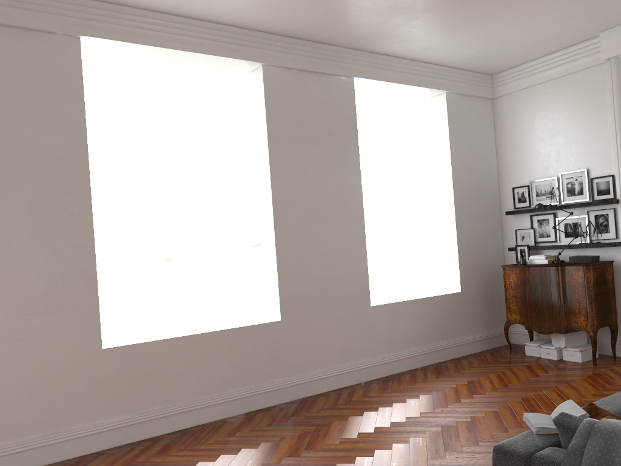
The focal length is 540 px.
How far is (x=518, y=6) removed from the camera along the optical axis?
18.5 ft

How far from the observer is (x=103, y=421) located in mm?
4739

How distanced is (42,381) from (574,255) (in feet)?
21.0

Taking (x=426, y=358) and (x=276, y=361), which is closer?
(x=276, y=361)

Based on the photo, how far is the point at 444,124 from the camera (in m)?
7.51

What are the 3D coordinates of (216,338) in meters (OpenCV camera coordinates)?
(-0.94, 0.94, 5.38)

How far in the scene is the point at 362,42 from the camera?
6303 millimetres

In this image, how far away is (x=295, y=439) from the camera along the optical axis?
4622mm

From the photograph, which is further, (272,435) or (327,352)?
(327,352)

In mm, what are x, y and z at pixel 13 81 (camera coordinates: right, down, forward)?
(-2473, -1355, 4470)

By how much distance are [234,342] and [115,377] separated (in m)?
1.20

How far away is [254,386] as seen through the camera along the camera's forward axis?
5.59 m

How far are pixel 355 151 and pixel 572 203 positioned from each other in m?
3.04

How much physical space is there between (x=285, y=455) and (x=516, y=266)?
4296mm

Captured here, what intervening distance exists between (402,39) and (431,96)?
58.1 inches

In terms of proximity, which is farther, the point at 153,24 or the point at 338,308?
the point at 338,308

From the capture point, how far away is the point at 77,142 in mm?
4730

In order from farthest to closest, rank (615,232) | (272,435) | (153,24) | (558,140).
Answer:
(558,140), (615,232), (153,24), (272,435)

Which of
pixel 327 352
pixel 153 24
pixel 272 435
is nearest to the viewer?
pixel 272 435

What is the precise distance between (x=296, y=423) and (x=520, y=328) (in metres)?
4.29

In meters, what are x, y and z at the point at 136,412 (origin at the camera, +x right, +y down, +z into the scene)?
(-1.59, 1.53, 4.90)

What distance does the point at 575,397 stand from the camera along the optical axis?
5.20m

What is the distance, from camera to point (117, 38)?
4.92 m
